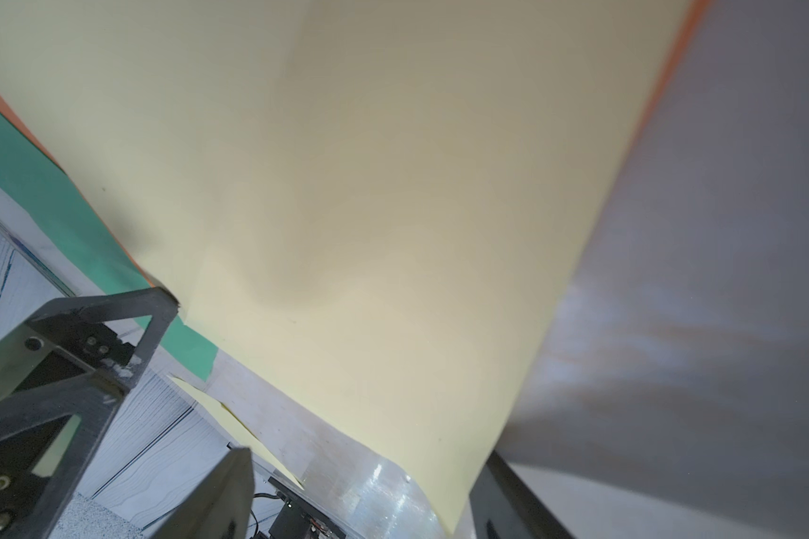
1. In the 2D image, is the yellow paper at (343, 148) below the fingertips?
Nope.
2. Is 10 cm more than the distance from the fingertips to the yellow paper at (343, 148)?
Yep.
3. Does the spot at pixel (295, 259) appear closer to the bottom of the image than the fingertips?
Nope.
